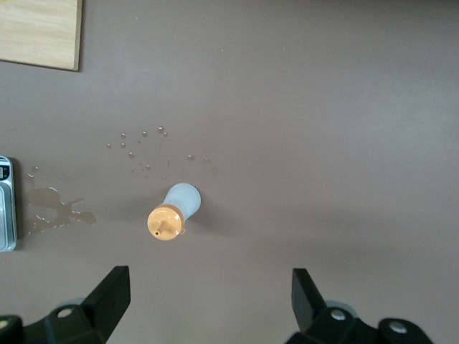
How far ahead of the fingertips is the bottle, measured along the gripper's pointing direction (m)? 0.261
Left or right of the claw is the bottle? left
